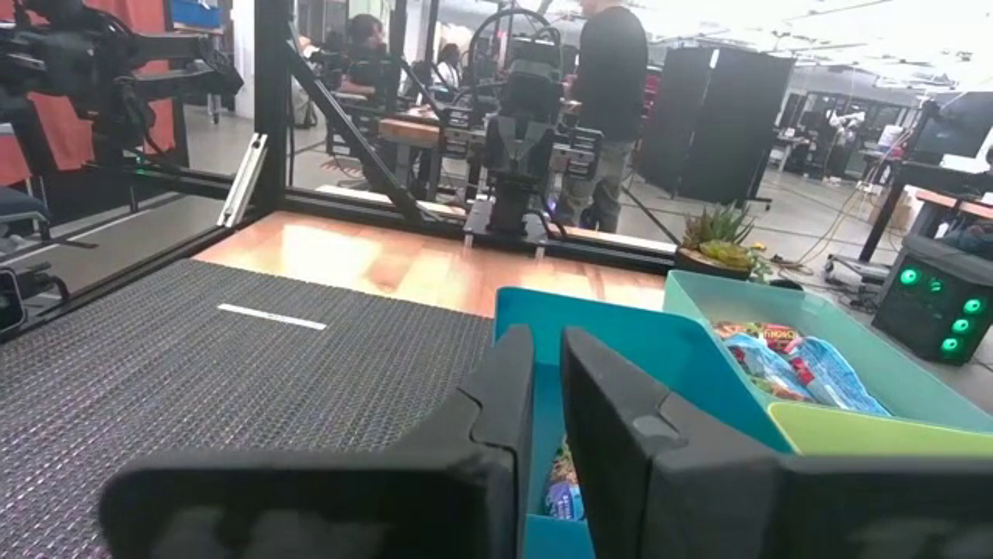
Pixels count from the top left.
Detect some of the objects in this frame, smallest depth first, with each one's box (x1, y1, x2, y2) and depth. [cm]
- snack bag: [545, 439, 585, 522]; 28.0 cm
- light green plastic bin: [768, 402, 993, 458]; 34.1 cm
- blue plastic bin: [495, 289, 776, 559]; 45.3 cm
- snack bag: [787, 337, 891, 416]; 45.5 cm
- light green plastic bin: [664, 272, 993, 433]; 45.9 cm
- snack bag: [725, 334, 813, 402]; 48.7 cm
- snack bag: [712, 321, 760, 340]; 54.3 cm
- snack bag: [762, 323, 801, 354]; 54.9 cm
- green potted plant: [675, 207, 768, 283]; 68.8 cm
- black monitor: [914, 92, 993, 158]; 329.6 cm
- black monitor: [799, 110, 825, 130]; 428.0 cm
- black speaker: [638, 48, 793, 203]; 446.4 cm

